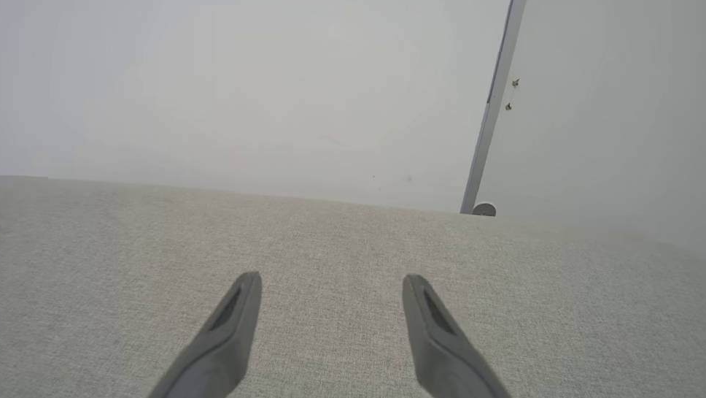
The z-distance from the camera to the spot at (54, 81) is 624 millimeters.
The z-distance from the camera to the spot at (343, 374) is 213 millimeters.
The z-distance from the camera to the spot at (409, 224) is 388 millimeters.
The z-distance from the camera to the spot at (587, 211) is 695 millimeters.
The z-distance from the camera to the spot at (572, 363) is 238 millimeters.
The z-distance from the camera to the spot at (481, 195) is 702 millimeters.
